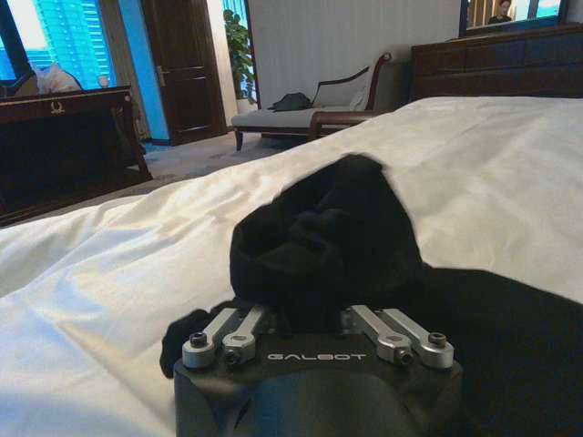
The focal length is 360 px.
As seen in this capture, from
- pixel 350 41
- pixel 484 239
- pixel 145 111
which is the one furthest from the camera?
pixel 145 111

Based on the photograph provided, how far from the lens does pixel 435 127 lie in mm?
846

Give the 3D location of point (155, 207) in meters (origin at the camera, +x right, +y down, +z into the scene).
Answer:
(-0.203, -0.022, 0.548)

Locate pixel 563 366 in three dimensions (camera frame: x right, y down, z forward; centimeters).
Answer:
(16.2, 8.5, 20.7)

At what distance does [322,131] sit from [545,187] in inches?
54.97

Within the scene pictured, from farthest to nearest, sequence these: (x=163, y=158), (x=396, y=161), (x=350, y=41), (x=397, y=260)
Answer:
1. (x=163, y=158)
2. (x=350, y=41)
3. (x=396, y=161)
4. (x=397, y=260)

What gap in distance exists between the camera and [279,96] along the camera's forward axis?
4.25 metres

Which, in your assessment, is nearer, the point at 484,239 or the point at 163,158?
the point at 484,239

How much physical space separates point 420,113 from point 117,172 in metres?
2.83

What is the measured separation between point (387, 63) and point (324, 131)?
1.28 meters

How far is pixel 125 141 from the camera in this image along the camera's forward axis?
10.214 feet

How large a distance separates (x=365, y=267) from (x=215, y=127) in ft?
16.61

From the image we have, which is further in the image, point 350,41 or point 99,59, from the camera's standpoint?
point 99,59

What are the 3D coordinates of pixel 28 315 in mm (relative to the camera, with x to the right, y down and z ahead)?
(-234, 85, 320)

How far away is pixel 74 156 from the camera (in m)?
2.90

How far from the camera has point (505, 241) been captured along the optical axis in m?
0.36

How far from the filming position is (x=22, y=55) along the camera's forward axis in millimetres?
3577

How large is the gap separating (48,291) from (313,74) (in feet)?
12.80

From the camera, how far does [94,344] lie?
0.27 m

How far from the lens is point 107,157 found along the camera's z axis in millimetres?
3097

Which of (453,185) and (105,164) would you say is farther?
(105,164)

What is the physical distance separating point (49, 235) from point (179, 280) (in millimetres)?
254

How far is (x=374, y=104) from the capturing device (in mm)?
2837
